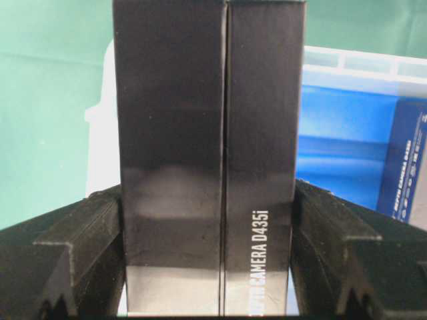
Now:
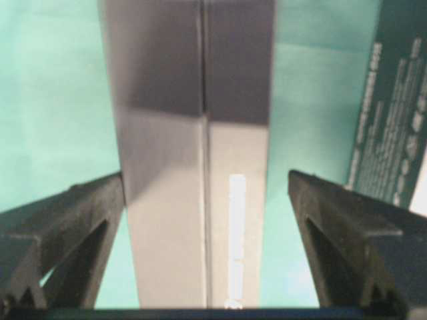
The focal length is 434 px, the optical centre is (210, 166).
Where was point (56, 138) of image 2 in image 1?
out of view
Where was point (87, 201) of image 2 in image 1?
on the gripper
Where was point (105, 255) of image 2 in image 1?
on the gripper
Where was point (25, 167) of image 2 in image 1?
out of view
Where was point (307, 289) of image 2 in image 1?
out of view
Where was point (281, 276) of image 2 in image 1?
out of view
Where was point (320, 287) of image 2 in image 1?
on the gripper
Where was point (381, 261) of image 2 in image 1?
on the gripper
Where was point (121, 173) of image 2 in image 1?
on the gripper
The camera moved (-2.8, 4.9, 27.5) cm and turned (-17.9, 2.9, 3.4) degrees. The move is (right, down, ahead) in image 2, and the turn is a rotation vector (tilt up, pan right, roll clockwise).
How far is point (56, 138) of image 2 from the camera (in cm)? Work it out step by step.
Same point in image 1: out of view, so can't triangulate
Depth: about 26.0 cm
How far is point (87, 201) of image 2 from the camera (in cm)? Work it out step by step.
Same point in image 1: it moves with the camera, so can't triangulate
Depth: about 11.8 cm
